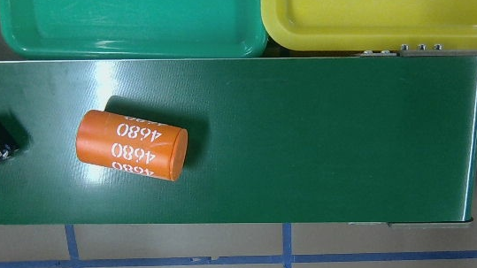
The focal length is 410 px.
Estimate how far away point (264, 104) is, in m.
0.362
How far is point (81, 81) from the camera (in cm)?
35.8
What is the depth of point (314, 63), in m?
0.352
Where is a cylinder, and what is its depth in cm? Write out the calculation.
Pixel: (135, 145)
Endpoints: (77, 133), (184, 156)
Apparent size = √((184 - 77)² + (156 - 133)²) = 109 px
Physical size ≈ 9.1 cm
Distance from the camera = focal length · physical size / apparent size = 410 · 9.1 / 109 = 34.2 cm
